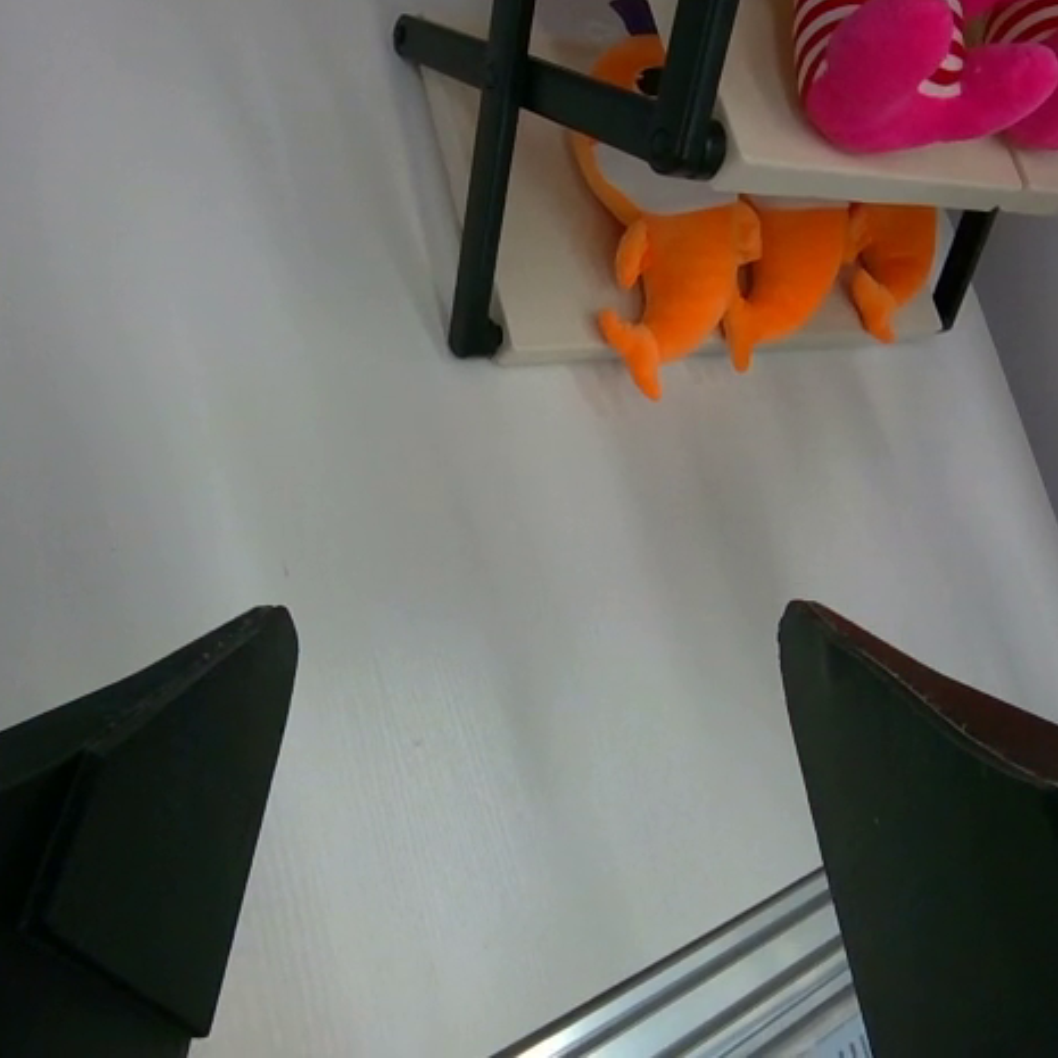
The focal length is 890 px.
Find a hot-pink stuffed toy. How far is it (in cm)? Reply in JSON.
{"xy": [888, 69], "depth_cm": 35.5}
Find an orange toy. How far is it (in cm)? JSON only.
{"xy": [690, 237], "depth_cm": 57.5}
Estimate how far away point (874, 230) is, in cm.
72.5
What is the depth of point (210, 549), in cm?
45.1
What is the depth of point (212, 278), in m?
0.487
